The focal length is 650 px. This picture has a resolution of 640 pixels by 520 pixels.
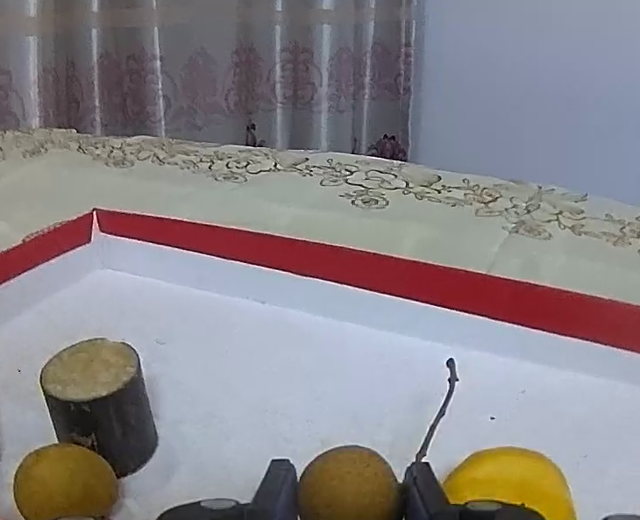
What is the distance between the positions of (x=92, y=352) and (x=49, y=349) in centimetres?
8.4

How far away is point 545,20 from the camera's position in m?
1.053

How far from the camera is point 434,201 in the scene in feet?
1.573

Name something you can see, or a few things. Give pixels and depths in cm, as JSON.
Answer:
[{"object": "yellow fruit", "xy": [509, 476], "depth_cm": 16.9}, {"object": "orange ball", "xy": [66, 483], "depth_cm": 16.7}, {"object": "small brown ball fruit", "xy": [351, 500], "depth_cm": 12.6}]

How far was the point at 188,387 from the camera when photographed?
0.827 ft

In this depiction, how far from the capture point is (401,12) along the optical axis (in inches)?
49.46

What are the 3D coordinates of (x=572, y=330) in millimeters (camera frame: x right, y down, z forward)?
(104, 28, 254)

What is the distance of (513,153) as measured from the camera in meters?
1.174

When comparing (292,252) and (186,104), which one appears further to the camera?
(186,104)

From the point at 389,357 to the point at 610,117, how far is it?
3.012 ft

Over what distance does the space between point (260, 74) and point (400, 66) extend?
312mm

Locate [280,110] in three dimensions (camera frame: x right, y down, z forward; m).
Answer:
(-0.075, -0.284, 1.216)

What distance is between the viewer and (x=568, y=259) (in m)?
0.386

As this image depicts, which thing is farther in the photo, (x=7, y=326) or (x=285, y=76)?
(x=285, y=76)

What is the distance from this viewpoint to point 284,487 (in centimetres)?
11.6

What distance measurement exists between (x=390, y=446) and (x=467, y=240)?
21.6 cm

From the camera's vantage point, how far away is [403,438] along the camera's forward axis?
22.4 centimetres

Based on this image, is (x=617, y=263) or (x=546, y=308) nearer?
(x=546, y=308)
